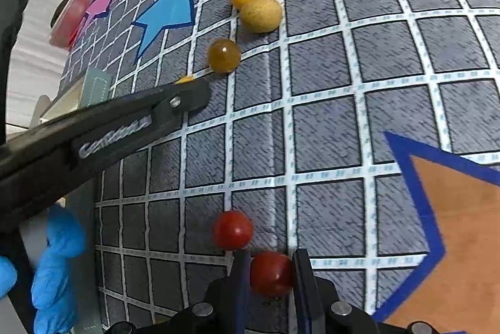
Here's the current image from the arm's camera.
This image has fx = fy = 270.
In a NumPy image array indexed as img[row, col] with row 0 at the top, is the row index of the blue star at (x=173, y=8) smaller than that of the red cherry tomato at (x=233, y=231)? yes
A card covers exactly one half of the image, left or right. Which half must it be if the blue star is hidden? left
